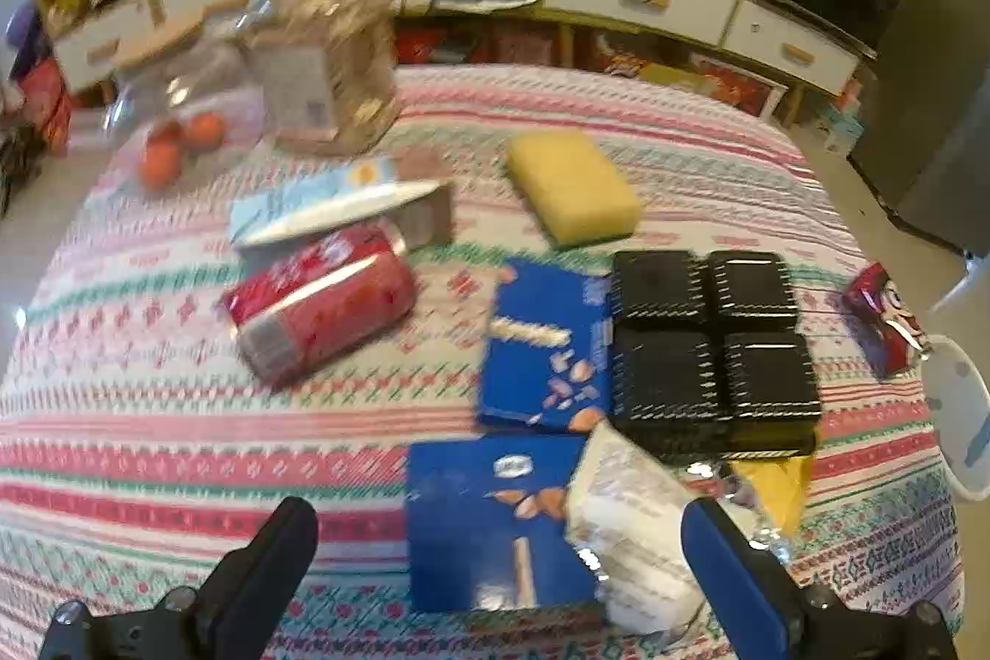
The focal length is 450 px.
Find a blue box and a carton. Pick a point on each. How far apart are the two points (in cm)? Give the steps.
Blue box: at (489, 526), depth ≈ 16.6 cm
Carton: at (342, 202), depth ≈ 19.8 cm
Difference in the image plane ≈ 15.8 cm
Depth difference = 19.8 − 16.6 = 3.2 cm
Total distance = √(difference in the image plane² + depth difference²) = √(15.8² + 3.2²) = 16.1 cm
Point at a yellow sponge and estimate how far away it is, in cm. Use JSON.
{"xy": [573, 188], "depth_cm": 25.2}
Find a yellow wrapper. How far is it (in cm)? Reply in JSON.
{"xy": [775, 489], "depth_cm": 19.0}
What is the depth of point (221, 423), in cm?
19.3
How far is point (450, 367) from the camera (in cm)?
21.8
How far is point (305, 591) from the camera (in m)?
0.163
